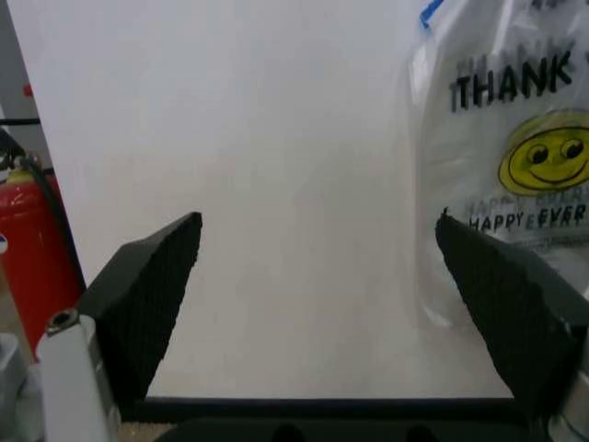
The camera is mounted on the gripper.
The point at (296,302) and the point at (308,125): distance? Answer in cm. No need to be exact. Reply in plain English.
Answer: It comes to 23 cm.
How far does the camera sit from the point at (493,335)? Answer in cm. No need to be exact. Reply in plain English.
Answer: Roughly 9 cm.
Is the point at (455,121) nearer than 80 cm to the camera or not?
Answer: Yes
What's the distance to the point at (296,302) from the camera position? Answer in cm. No need to be exact. Reply in plain English.
Answer: Looks like 53 cm.
Please verify whether the lens is less than 20 cm from the point at (536,162).
Answer: No
What's the camera's distance to the point at (489,91)? Answer in cm. No need to be exact. Reply in plain English.
Answer: Roughly 39 cm.
From this vantage point, how far off is the point at (108,96)? Answer in cm. No need to be exact. Reply in plain English.
Answer: 50 cm from the camera.
Distance of the point at (489,91) relative to the point at (493,335)? Answer in cm. No need to be exact. Reply in plain English.
Answer: Roughly 38 cm in a straight line.
